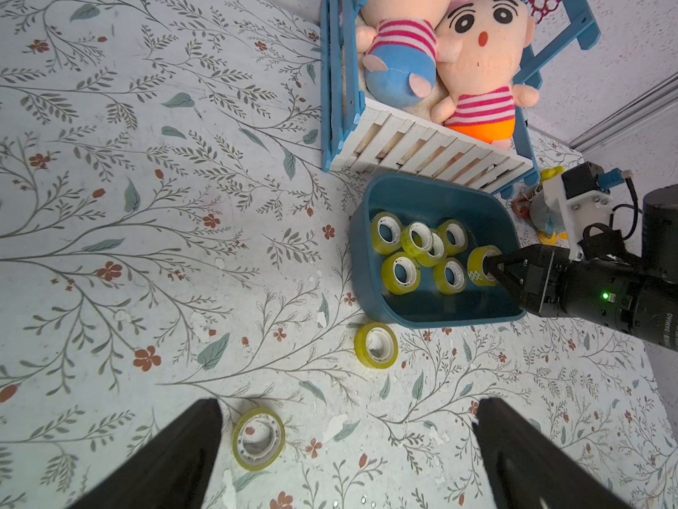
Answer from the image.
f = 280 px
Is the width of the roll above 20 millimeters? Reply YES or NO.
YES

Say the depth of the roll.
252 millimeters from the camera.

